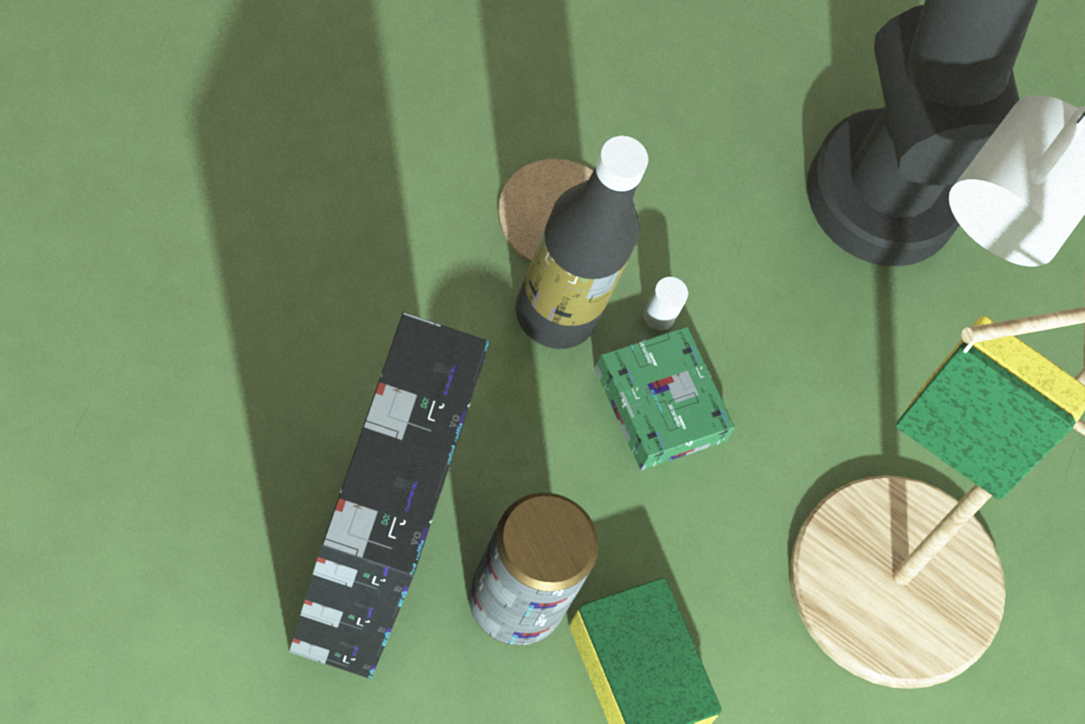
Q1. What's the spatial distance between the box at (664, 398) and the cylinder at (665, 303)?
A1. I get 7 centimeters.

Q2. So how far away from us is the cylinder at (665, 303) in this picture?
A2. About 179 centimeters.

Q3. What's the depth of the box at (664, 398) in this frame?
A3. Roughly 178 centimeters from the viewpoint.

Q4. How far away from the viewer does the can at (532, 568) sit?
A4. Somewhere near 161 centimeters.

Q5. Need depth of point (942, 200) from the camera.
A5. Looks like 187 centimeters.

